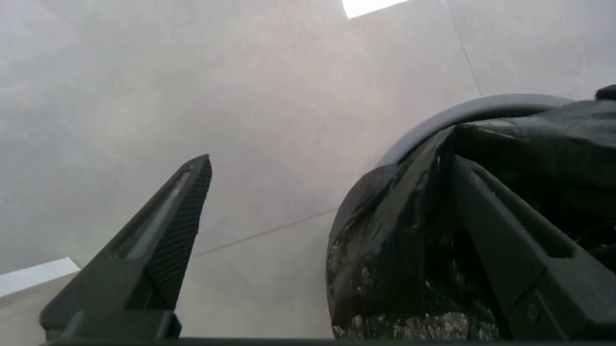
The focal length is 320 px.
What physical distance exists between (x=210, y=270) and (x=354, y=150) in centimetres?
27.4

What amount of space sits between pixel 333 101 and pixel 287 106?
0.071 metres

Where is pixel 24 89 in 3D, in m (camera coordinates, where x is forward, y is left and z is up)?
(0.462, 0.417, 0.125)

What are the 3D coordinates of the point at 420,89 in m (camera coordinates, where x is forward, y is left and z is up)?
(0.505, -0.185, 0.136)

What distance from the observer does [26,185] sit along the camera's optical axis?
45.2 centimetres

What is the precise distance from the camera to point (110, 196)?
0.451 metres

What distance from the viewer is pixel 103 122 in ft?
1.507

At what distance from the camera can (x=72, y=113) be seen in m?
0.460

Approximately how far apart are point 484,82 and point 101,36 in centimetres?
60.3

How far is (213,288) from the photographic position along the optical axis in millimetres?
441

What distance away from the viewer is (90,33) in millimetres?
470

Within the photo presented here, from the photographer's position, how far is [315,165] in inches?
18.45

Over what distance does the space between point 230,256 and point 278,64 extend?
293 millimetres

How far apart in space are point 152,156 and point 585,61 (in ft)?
2.272

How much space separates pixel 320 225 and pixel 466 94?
1.041 feet

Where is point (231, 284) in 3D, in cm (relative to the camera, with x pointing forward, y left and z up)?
(44.2, 10.4, -15.7)

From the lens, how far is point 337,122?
48.0 centimetres

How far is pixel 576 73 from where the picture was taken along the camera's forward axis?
1.640 ft
